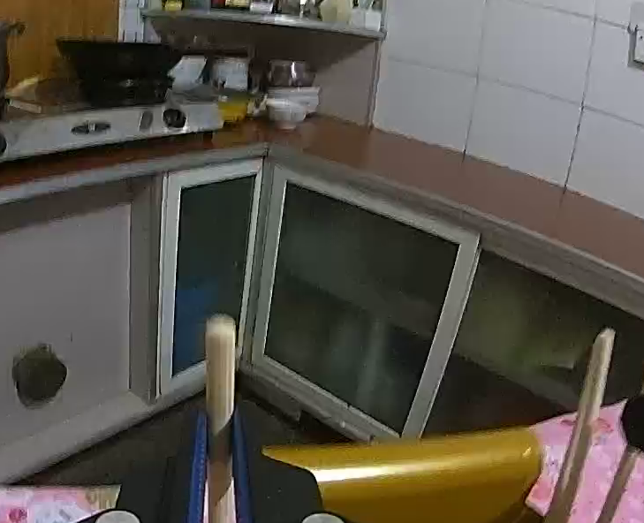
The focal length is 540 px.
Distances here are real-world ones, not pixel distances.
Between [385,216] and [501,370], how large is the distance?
41.7cm

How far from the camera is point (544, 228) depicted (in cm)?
101.8

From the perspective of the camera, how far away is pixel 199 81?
1.563 metres

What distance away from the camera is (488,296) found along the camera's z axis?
108.9 centimetres

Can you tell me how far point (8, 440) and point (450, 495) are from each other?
115.8cm

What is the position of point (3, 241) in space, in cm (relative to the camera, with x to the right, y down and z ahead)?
(-56.7, -4.1, 86.2)

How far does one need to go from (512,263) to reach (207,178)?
2.187ft

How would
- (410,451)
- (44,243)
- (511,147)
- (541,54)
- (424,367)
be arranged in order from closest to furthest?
(410,451) < (44,243) < (424,367) < (541,54) < (511,147)

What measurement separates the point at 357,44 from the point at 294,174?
0.696m

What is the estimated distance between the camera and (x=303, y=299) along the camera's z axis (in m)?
1.389

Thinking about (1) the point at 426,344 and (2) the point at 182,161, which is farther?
(1) the point at 426,344

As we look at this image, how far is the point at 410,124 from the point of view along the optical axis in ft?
5.544

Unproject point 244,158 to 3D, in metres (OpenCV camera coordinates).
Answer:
(-0.175, -0.239, 1.240)

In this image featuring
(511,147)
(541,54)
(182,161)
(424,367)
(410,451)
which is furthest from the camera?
(511,147)

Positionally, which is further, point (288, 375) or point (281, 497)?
point (288, 375)

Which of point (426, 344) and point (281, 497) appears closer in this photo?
point (281, 497)

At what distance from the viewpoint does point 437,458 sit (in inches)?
6.67

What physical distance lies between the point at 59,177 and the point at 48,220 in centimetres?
12.5

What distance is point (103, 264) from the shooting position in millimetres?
1091

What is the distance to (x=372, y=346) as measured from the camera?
4.269 ft

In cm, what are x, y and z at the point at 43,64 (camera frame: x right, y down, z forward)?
(-72.3, -54.7, 126.1)

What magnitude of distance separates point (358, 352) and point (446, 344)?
0.867 feet

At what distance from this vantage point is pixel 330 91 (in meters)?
1.806
